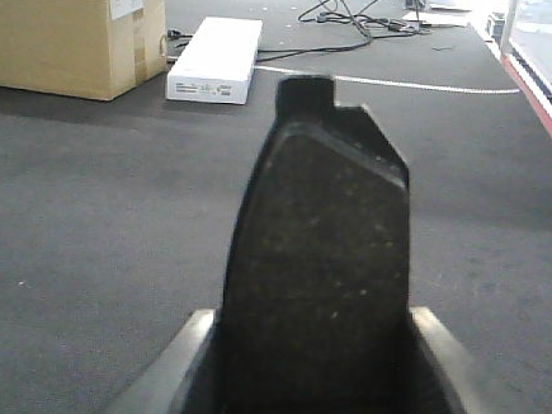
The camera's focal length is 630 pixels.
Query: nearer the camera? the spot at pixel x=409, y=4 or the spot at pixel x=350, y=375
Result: The spot at pixel x=350, y=375 is closer to the camera.
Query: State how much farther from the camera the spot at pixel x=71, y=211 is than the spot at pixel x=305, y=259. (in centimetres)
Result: Approximately 59.7 centimeters.
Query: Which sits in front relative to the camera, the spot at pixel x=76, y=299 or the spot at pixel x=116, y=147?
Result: The spot at pixel x=76, y=299.
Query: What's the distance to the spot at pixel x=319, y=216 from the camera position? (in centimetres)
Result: Depth: 11.7 centimeters.
